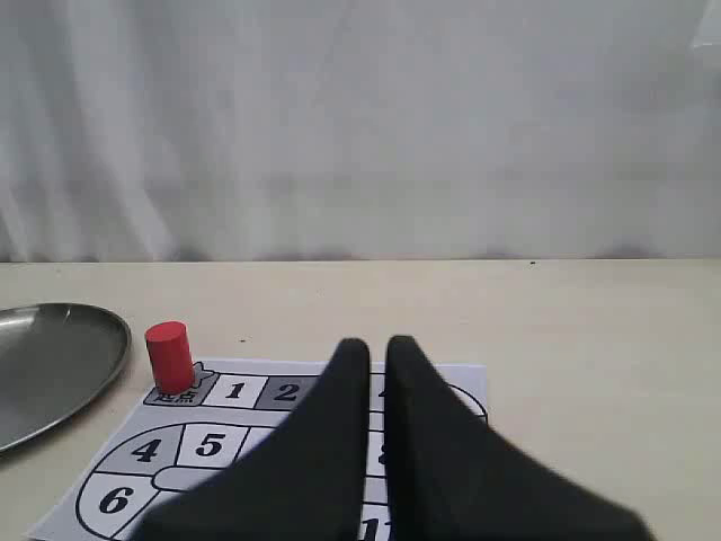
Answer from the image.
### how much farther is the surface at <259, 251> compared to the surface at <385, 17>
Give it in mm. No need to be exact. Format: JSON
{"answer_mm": 133}

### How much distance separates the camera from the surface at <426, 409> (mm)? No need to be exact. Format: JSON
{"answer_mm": 84}

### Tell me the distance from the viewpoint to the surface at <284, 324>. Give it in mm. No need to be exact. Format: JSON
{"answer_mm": 593}

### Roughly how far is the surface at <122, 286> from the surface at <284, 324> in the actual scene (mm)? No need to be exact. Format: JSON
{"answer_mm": 245}

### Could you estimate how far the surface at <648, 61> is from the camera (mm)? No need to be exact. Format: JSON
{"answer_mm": 623}

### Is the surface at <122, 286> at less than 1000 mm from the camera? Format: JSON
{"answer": true}

